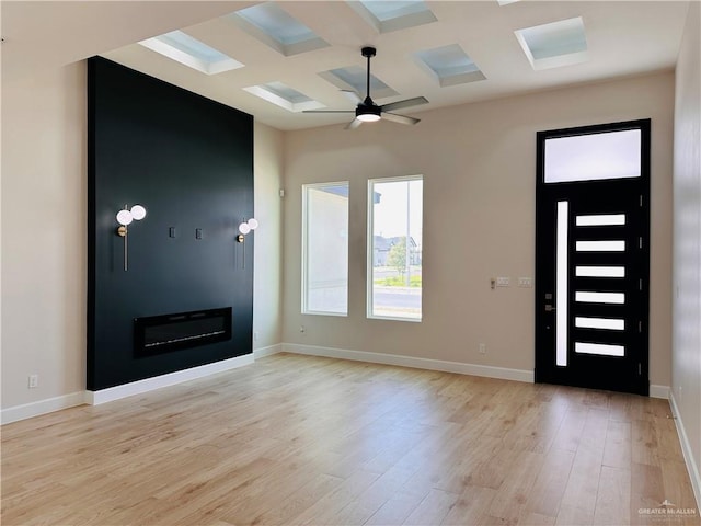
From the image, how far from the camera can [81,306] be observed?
188 inches

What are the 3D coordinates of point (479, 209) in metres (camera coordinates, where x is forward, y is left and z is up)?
(6.05, -1.58, 0.65)

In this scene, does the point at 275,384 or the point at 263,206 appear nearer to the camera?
the point at 275,384

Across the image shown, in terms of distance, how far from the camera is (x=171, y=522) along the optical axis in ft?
8.77

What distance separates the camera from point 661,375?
16.6 ft

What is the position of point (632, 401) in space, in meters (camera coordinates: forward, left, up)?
(4.93, -2.82, -1.39)

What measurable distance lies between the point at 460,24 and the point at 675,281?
3050 mm

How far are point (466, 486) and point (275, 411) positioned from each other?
2080 mm

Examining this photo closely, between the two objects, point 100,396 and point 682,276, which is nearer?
point 682,276

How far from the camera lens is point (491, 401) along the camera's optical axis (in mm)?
4969

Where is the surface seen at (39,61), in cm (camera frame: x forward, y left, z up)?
(386, 243, 157)

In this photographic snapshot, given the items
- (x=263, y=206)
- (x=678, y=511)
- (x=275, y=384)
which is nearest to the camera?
(x=678, y=511)

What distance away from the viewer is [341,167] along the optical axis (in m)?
7.05

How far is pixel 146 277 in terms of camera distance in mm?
5234

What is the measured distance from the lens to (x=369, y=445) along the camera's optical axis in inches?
150

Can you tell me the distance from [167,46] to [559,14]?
11.4 ft

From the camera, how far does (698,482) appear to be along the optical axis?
114 inches

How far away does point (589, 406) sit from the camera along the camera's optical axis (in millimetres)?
4809

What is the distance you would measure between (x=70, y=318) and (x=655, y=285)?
19.1ft

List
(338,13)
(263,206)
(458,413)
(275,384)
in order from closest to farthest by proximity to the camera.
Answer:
(338,13)
(458,413)
(275,384)
(263,206)

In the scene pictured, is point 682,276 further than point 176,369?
No

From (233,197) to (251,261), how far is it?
0.91 m

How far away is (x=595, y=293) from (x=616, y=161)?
4.72 feet
